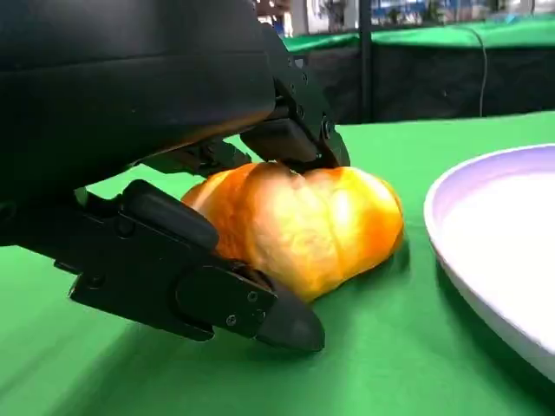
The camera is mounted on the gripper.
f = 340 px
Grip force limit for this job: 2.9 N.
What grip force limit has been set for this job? The grip force limit is set to 2.9 N.
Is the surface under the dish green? Yes, the surface under the dish is green.
is the bread at (312,225) behind point (496,139) depth-wise
Yes or no? no
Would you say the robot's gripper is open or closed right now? Partly closed, around an object
Compute the depth of point (136,386) in camera coordinates. approx. 11.0 cm
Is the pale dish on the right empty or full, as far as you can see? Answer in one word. Empty
what is distance of the plate at (494,225) to the camera approx. 15.9 cm
Estimate the true distance between point (496,139) and the plate at (494,225). approx. 18.9 cm
